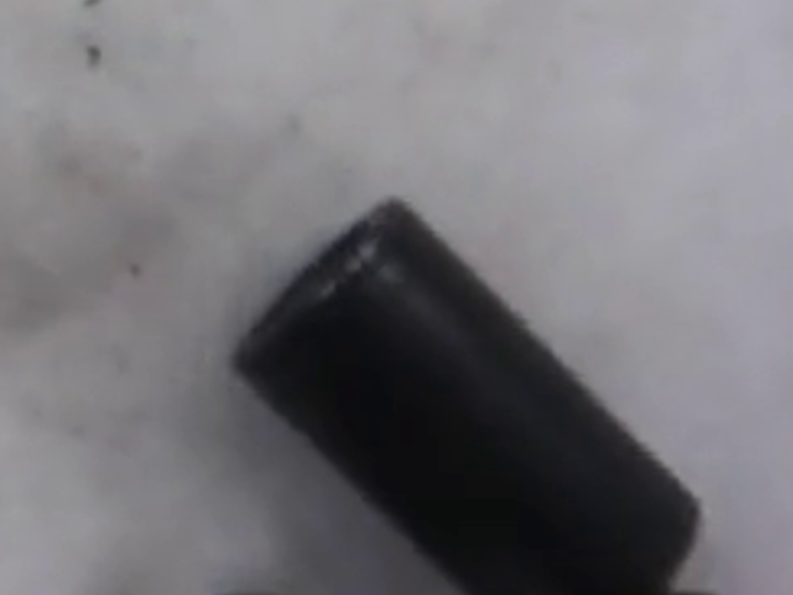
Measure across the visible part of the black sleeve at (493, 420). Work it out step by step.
Physical size ≈ 1.7 cm
Edge pixels: (393, 521), (556, 358)
Size in the image = √((556 − 393)² + (521 − 358)²) = 231 px
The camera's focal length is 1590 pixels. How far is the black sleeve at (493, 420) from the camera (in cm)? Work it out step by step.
Depth = focal length × physical size / size in the image = 1590 × 1.7 / 231 = 11.7 cm
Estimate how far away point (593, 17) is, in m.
0.13
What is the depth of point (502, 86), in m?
0.13
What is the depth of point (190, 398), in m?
0.12
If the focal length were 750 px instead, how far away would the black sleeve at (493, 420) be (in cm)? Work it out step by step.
Depth = focal length × physical size / size in the image = 750 × 1.7 / 231 = 5.5 cm
